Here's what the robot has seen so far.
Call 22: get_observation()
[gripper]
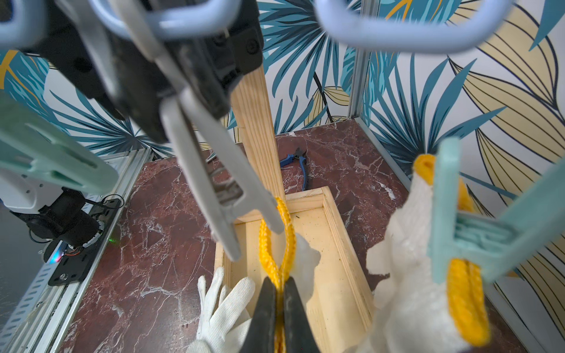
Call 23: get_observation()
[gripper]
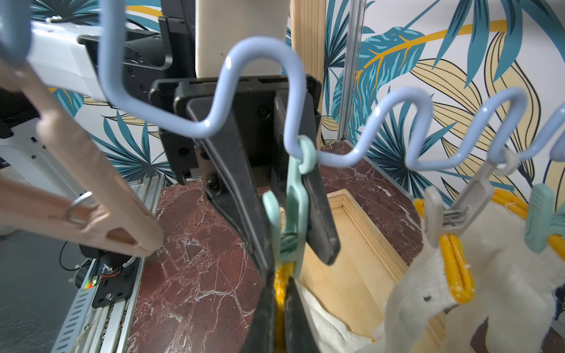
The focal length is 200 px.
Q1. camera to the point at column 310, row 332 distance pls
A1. around 65 mm

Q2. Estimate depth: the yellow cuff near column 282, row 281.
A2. around 86 mm

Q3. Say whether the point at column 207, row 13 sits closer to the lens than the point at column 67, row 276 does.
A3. yes

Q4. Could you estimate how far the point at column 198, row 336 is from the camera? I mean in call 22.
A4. around 277 mm

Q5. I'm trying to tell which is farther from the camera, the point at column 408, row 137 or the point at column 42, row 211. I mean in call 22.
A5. the point at column 408, row 137

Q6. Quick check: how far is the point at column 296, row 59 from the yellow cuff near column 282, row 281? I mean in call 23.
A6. around 81 mm

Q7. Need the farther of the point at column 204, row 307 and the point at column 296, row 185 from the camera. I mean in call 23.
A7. the point at column 204, row 307

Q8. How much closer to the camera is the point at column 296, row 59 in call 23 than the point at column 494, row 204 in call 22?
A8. 248 mm

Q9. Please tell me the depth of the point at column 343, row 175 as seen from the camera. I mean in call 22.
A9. around 507 mm

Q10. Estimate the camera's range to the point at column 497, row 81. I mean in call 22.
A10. around 282 mm

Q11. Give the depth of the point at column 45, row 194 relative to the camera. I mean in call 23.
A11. around 68 mm

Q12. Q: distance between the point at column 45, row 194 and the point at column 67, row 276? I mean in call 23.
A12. around 617 mm

